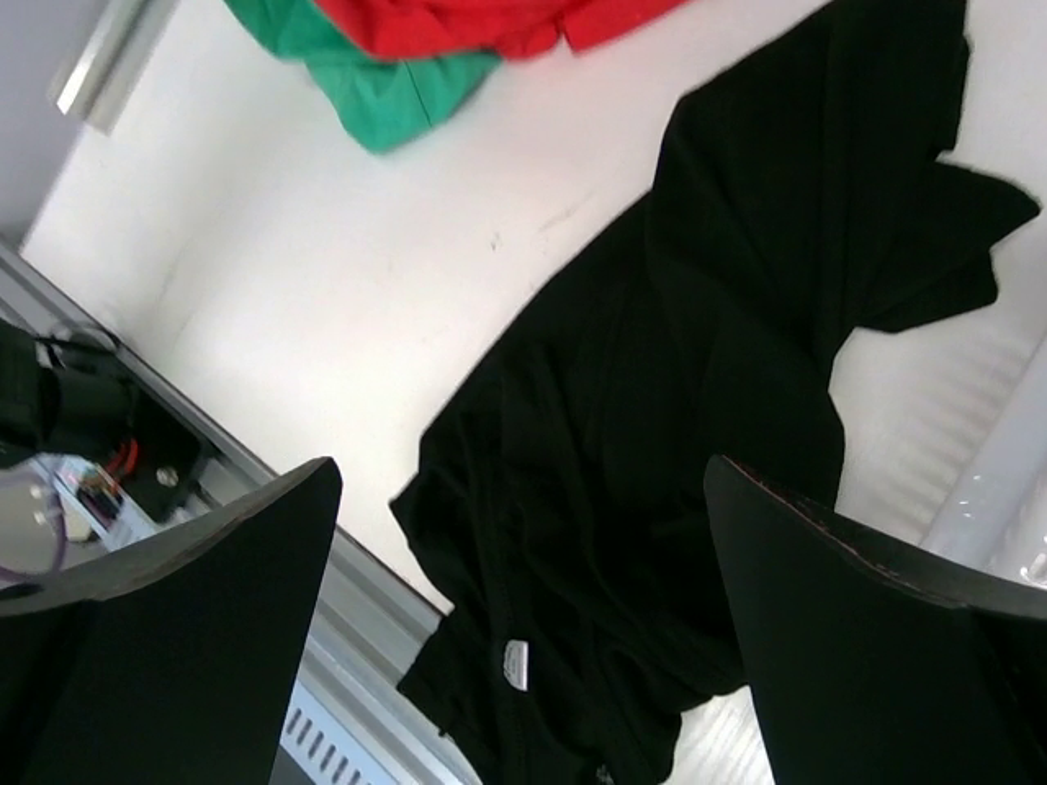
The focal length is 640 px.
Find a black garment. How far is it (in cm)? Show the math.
Location: (802, 216)
Opposite edges: (449, 732), (965, 63)
Apparent size = sqrt((965 - 449)^2 + (732 - 63)^2) = 845 px
Physical size ≈ 39.6 cm
Depth = focal length * physical size / apparent size = 640 * 39.6 / 845 = 30.0 cm
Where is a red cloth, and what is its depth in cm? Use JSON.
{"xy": [386, 28], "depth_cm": 38.0}
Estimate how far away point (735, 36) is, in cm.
35.7
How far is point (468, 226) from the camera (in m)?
0.404
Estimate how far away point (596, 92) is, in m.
0.385
